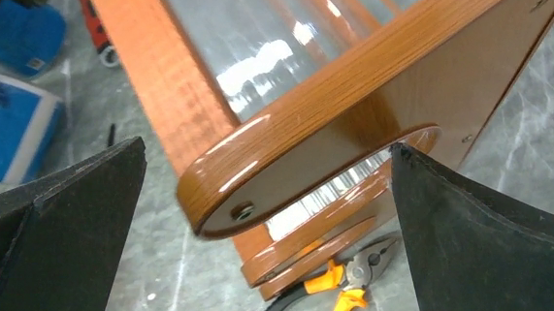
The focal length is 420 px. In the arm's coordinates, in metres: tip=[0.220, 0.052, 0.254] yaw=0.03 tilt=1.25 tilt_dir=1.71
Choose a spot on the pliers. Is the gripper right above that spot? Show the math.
Pliers: pixel (350, 276)
Where the gripper would land: (360, 213)
Error right in the picture ≈ -0.011 m
Error up in the picture ≈ -0.052 m
Picture right, in the arm's axes = (cos(yaw), sin(yaw)) = (cos(0.03), sin(0.03)) = (1.000, 0.030)
Picture up, in the arm's axes = (-sin(yaw), cos(yaw)) = (-0.030, 1.000)
Move = error right × picture right + error up × picture up = -0.011 × (1.000, 0.030) + (-0.052) × (-0.030, 1.000) = (-0.009, -0.052) m
New position = tip + move = (0.220, 0.052) + (-0.009, -0.052) = (0.211, 0.000) m
Distance to move = √((-0.009)² + (-0.052)²) = 0.053 m
Lined up (within 0.02 m)? 0.053 ≥ 0.02, so no
